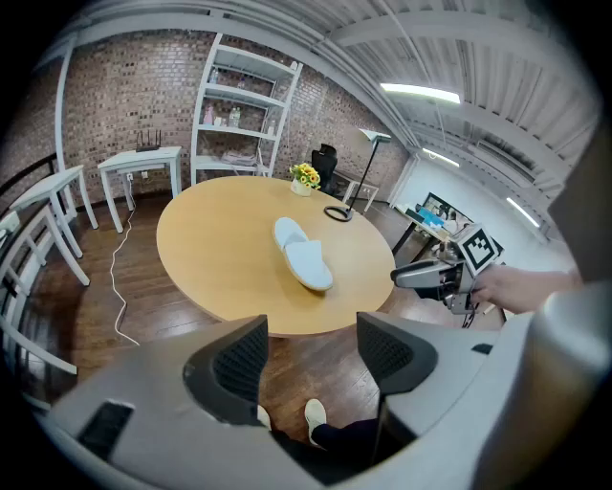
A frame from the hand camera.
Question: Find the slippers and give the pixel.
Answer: x=301, y=254

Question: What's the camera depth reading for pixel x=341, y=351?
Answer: Around 3.0 ft.

